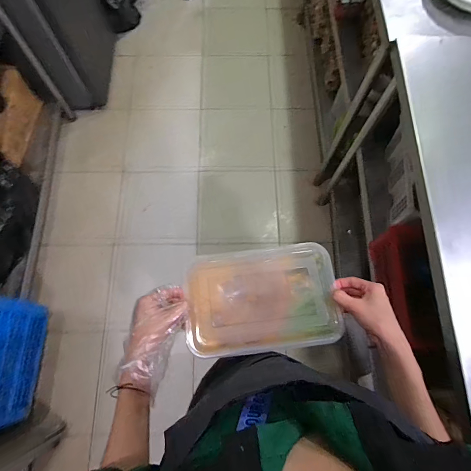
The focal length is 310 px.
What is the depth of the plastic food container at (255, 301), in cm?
49.1
